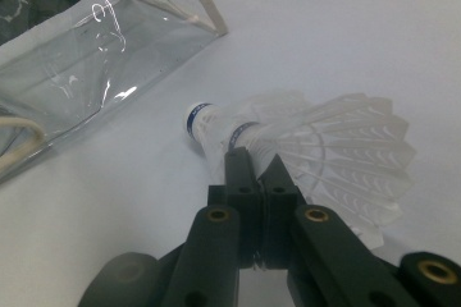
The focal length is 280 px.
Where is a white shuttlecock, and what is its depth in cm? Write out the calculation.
Pixel: (336, 140)
Endpoints: (226, 107), (409, 186)
Size in the image = sqrt((409 - 226)**2 + (186 - 107)**2) = 199 px
True size ~ 9.1 cm
Depth = focal length * true size / size in the image = 280 * 9.1 / 199 = 12.8 cm
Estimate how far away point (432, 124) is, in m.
0.154
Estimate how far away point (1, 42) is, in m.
0.369
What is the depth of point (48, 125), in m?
0.217
